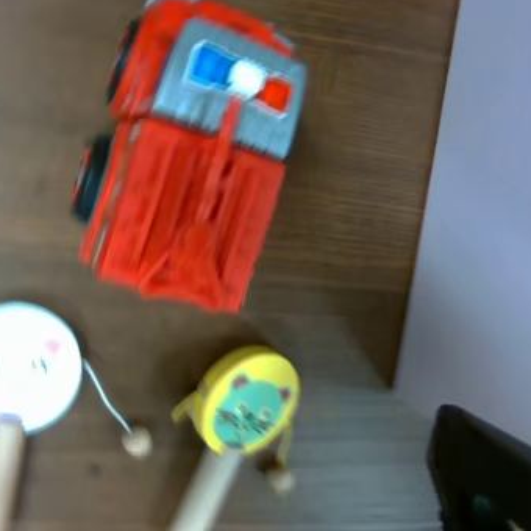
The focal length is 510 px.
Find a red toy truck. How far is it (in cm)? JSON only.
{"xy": [178, 180], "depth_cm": 14.1}
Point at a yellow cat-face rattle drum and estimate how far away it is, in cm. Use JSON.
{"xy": [241, 406], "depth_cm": 21.2}
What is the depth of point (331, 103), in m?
0.220
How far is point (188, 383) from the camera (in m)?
0.225
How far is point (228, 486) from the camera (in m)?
0.237
